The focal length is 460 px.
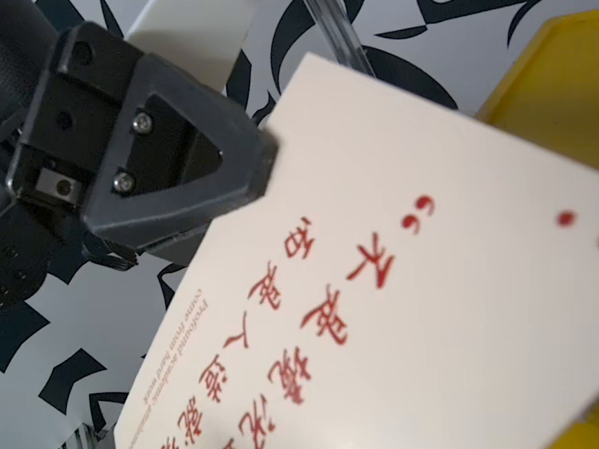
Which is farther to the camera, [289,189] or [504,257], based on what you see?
[289,189]

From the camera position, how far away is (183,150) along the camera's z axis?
17.2 centimetres

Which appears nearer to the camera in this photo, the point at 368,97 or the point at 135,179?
the point at 368,97

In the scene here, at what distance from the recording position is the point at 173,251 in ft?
0.54

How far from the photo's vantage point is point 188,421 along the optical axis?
126 mm

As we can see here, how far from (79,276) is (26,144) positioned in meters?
0.56

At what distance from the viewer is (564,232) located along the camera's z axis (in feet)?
0.23

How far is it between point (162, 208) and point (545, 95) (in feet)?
0.80

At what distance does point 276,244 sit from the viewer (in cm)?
11.9

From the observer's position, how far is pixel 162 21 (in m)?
0.19

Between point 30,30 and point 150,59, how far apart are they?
0.293 feet

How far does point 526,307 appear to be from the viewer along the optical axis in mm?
70

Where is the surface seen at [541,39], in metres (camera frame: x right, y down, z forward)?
(0.146, -0.106, 0.330)

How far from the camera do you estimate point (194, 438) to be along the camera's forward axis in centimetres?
12.2

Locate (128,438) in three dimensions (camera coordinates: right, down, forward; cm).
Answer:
(-6.0, 6.9, 15.0)

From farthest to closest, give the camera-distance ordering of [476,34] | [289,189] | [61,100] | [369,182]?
1. [476,34]
2. [61,100]
3. [289,189]
4. [369,182]

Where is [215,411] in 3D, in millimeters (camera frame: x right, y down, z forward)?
(-23, 46, 118)

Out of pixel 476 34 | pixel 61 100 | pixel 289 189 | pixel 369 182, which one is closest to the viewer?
pixel 369 182

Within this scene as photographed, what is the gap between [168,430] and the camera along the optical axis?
0.13 meters

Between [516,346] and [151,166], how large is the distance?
0.438 feet

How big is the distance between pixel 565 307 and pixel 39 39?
0.763 feet

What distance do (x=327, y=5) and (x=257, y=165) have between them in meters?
0.72

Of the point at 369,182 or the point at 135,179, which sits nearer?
the point at 369,182
